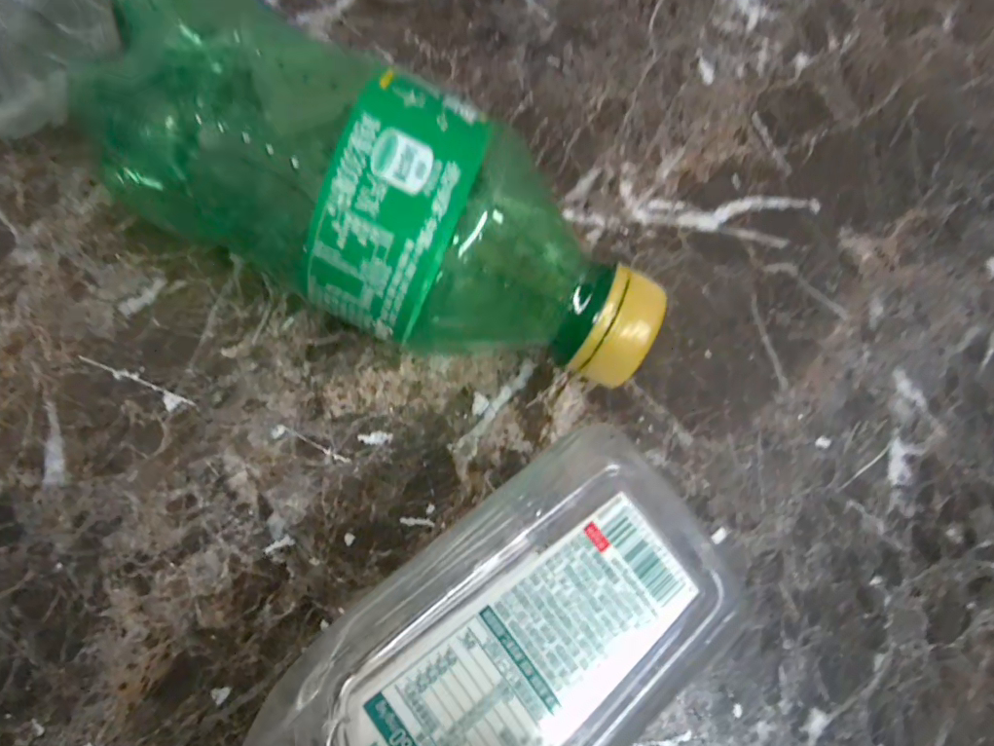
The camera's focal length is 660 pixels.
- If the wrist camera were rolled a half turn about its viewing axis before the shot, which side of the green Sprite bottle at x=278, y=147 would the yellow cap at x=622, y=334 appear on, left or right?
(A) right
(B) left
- B
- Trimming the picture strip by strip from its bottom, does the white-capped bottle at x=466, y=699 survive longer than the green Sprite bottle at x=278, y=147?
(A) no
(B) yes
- A
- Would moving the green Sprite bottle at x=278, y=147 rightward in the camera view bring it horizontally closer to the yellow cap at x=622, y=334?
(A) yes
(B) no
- A
